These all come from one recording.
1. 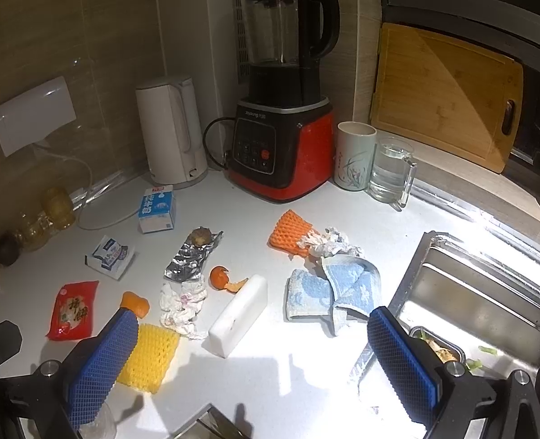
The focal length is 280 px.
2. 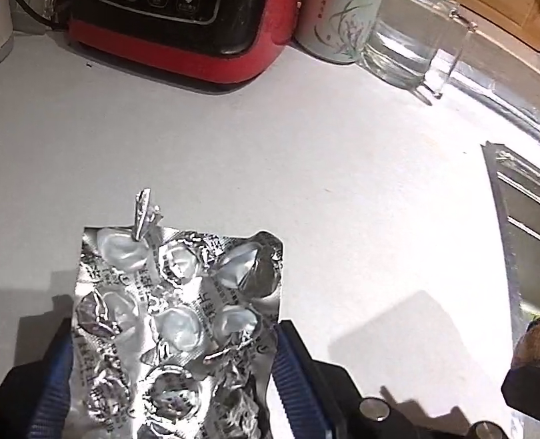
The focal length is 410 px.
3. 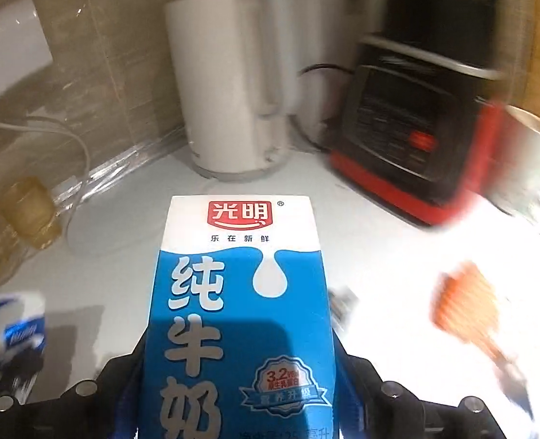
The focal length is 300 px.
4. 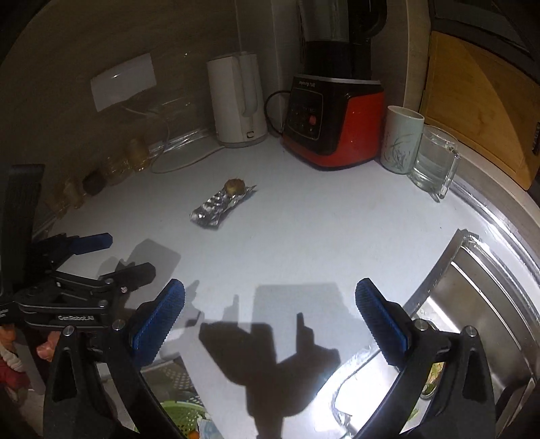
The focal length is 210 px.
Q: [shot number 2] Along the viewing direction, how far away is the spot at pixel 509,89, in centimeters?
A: 49.0
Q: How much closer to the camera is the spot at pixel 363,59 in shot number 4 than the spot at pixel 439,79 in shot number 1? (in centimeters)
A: 25.2
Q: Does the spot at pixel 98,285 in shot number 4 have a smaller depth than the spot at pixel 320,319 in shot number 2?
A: Yep.
